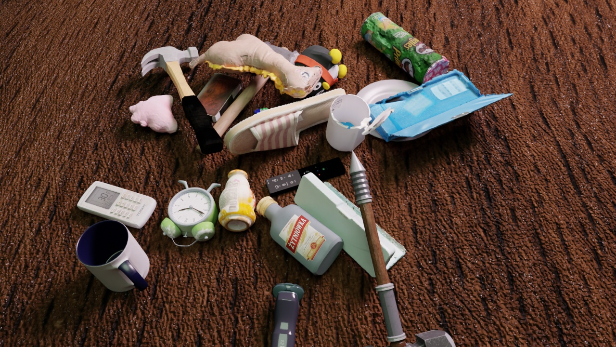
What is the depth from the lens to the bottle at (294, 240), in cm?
73.5
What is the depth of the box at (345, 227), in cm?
74.6
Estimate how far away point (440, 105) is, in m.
0.83
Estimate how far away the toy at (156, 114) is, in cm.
91.7
